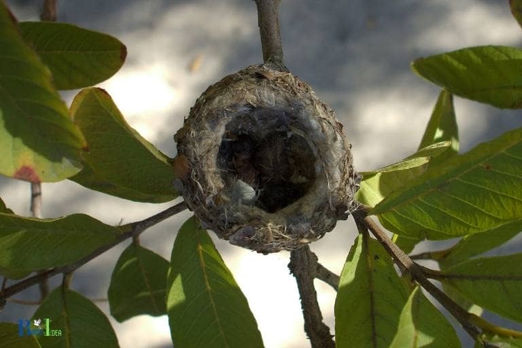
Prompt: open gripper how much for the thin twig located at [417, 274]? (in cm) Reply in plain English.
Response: Maybe 0.3cm.

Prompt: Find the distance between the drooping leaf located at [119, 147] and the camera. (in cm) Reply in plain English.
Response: Looks like 18.1cm.

